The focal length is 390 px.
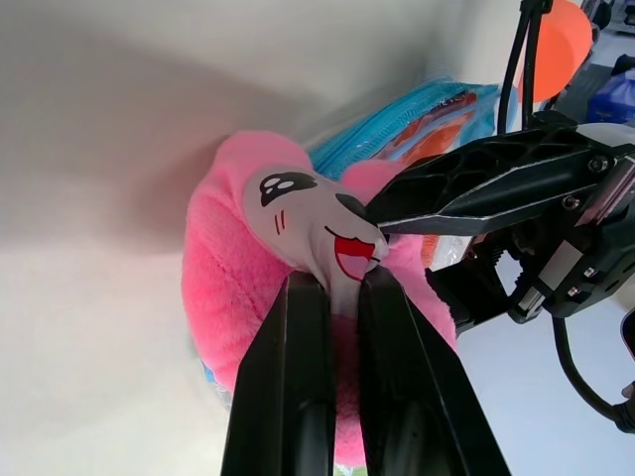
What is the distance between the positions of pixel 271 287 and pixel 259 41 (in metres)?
0.083

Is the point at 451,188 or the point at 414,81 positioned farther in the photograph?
the point at 414,81

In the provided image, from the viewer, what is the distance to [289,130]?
16.3 cm

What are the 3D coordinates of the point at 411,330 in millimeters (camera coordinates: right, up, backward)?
(16, -16, -66)

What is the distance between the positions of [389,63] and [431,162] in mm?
113

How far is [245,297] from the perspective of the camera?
3.86 inches

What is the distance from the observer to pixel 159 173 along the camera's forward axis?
121 millimetres

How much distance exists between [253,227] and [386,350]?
0.048 metres

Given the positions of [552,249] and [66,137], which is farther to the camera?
[552,249]

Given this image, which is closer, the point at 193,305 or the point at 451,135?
the point at 193,305

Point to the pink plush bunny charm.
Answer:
[289, 269]

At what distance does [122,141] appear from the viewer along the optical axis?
4.22 inches

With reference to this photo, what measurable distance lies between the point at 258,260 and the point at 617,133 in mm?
122

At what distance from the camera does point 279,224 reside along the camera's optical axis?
0.090m

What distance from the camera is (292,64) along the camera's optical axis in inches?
5.72

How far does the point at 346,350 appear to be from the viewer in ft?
0.245

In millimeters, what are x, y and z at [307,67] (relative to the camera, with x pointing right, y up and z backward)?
(-3, 67, -153)

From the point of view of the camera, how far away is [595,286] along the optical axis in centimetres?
13.1
